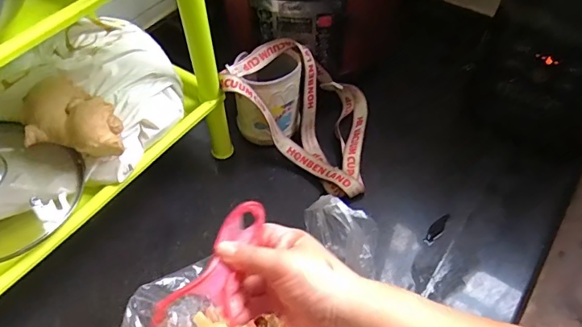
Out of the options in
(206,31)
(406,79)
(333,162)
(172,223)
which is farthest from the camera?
(406,79)

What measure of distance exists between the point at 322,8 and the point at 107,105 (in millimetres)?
291

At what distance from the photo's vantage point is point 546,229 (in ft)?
1.863

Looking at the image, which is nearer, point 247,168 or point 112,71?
point 112,71

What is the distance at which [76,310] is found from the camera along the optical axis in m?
0.518

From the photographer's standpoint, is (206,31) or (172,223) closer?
(206,31)

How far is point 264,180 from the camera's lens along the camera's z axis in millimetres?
659

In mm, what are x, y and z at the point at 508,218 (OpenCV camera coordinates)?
(277, 70, 580)

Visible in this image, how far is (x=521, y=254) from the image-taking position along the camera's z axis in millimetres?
552

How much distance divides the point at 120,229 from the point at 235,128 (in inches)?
8.56

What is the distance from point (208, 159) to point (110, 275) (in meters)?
0.212

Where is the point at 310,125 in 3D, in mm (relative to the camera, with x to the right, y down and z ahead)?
(29, -56, 662)

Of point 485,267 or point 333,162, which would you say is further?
point 333,162

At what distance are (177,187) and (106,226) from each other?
0.133m

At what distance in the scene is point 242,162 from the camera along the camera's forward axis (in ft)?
2.179

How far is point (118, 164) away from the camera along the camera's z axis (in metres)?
0.497

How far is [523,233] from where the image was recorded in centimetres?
56.6

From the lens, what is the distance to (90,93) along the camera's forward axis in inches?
20.76

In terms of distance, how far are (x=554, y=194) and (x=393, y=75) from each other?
348 millimetres

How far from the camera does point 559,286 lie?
51.0 cm

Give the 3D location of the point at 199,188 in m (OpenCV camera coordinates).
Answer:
(-0.133, 0.036, 0.662)

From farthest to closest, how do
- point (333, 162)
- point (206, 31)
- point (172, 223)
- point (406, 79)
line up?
1. point (406, 79)
2. point (333, 162)
3. point (172, 223)
4. point (206, 31)

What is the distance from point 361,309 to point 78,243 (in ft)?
1.207
